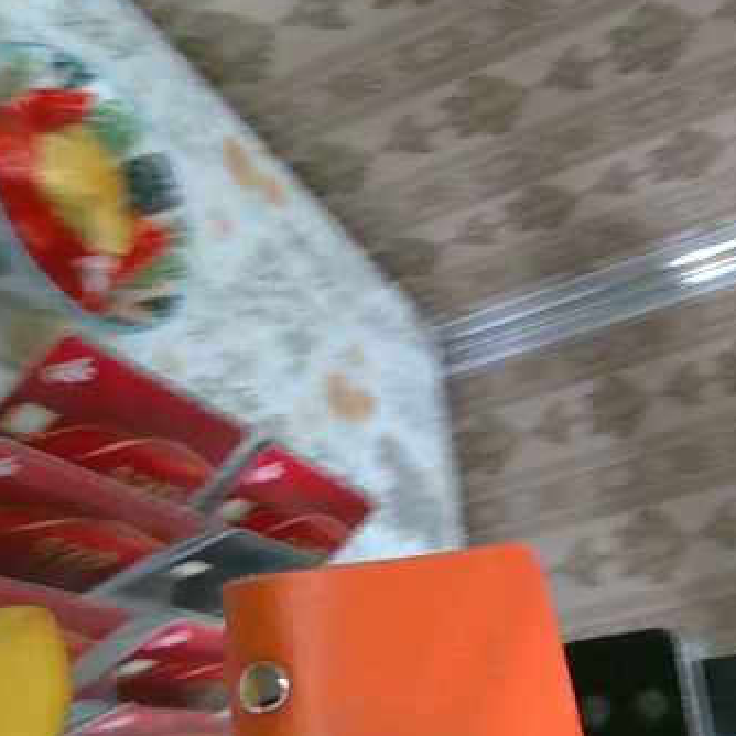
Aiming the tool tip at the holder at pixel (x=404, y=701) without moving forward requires 12 millimetres left and 31 millimetres down.
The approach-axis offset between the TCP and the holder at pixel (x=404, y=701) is 19 millimetres.
